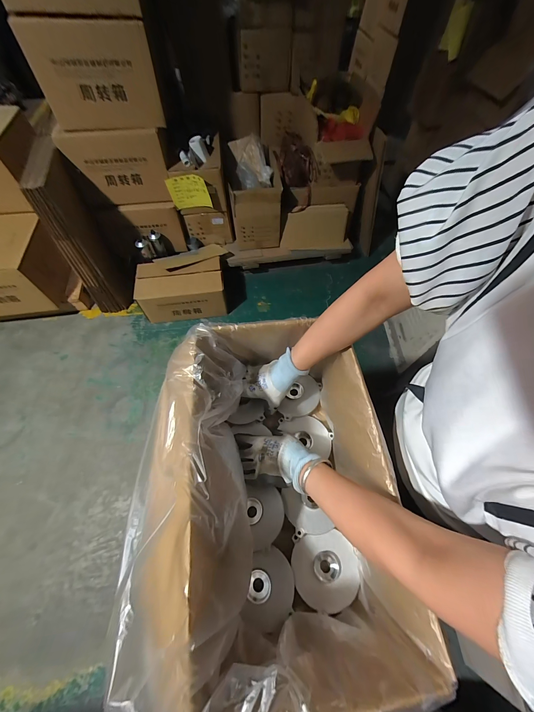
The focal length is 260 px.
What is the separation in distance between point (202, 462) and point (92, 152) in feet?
4.75

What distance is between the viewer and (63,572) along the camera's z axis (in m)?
0.95

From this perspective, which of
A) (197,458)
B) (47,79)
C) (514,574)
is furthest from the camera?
(47,79)

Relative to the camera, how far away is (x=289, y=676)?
0.25 m

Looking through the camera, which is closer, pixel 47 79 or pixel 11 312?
pixel 47 79

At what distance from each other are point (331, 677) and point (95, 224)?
5.631 feet

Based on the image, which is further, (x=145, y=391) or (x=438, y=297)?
(x=145, y=391)

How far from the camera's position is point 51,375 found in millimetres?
1342

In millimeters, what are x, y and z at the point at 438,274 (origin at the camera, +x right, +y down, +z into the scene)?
(161, -77, 246)

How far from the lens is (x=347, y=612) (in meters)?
0.40

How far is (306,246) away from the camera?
1.63 metres

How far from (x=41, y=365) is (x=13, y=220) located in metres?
0.70

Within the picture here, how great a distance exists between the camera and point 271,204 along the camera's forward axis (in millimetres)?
1360

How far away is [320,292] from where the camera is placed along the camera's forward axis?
176.9cm

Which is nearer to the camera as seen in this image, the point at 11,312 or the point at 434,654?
the point at 434,654

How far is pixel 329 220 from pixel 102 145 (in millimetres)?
1164

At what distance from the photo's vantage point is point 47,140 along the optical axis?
3.443 feet

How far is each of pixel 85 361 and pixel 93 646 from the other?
112.5 cm

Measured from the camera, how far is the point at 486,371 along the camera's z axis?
21.3 centimetres

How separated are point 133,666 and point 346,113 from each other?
1916 millimetres

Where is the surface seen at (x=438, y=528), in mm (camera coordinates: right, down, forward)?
(170, 171, 259)

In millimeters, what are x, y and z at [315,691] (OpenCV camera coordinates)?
(48, 331, 257)

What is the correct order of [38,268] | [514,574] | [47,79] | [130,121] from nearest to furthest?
[514,574], [47,79], [130,121], [38,268]
